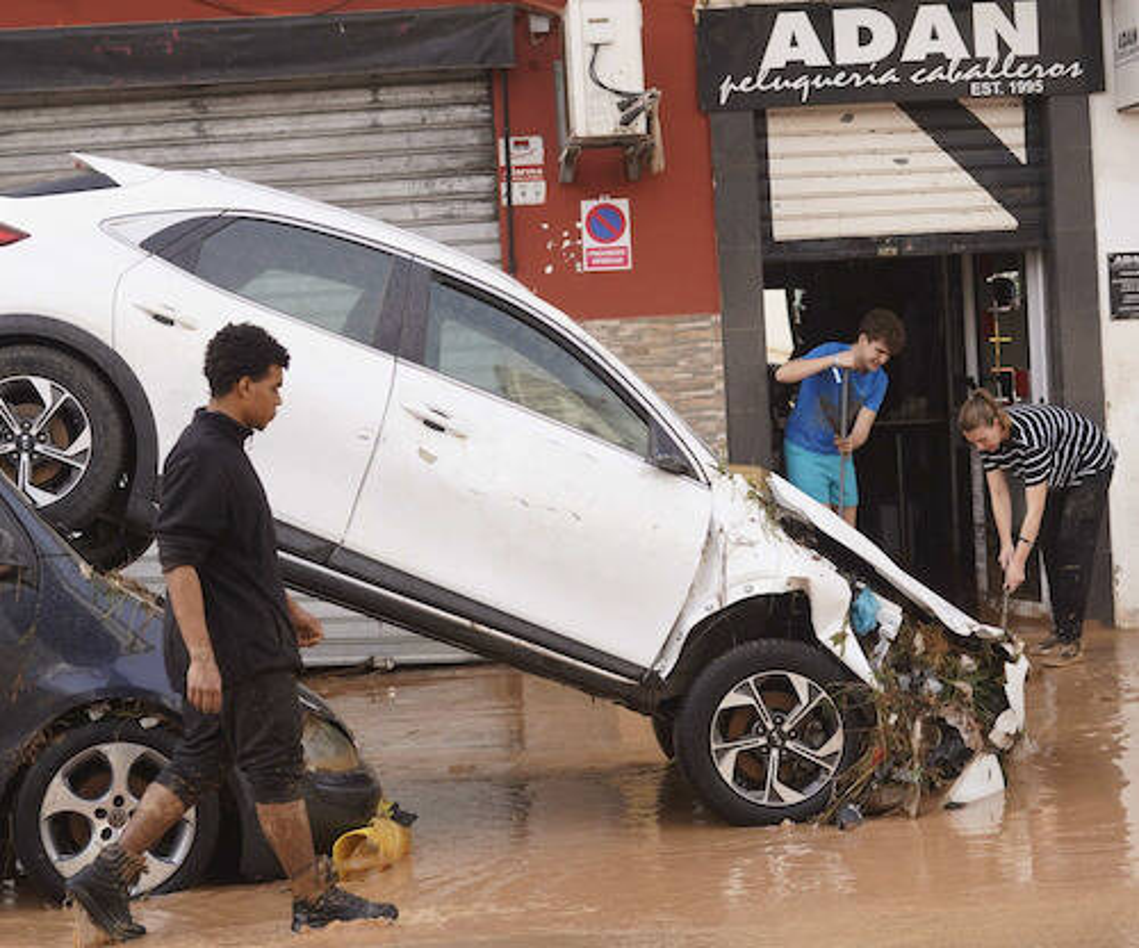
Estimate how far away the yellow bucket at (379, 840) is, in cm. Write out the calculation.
Edges: (339, 879), (415, 814)
Real span ≈ 33.4 cm
Span in the image = sqrt((415 - 339)^2 + (879 - 814)^2) = 100 px
Focal length ≈ 2080 px
Distance from the camera = focal length * real span / span in the image = 2080 * 33.4 / 100 = 694.7 cm
